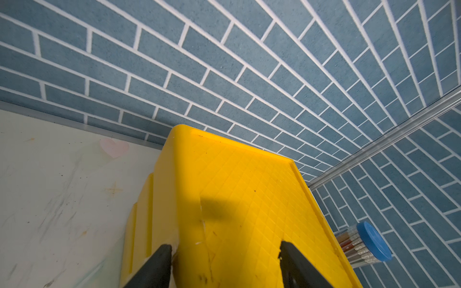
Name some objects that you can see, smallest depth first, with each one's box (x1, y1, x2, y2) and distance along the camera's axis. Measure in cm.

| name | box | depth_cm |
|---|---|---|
| yellow plastic bin | [120, 125, 362, 288] | 12.2 |
| clear container with blue lid | [336, 222, 392, 268] | 31.0 |

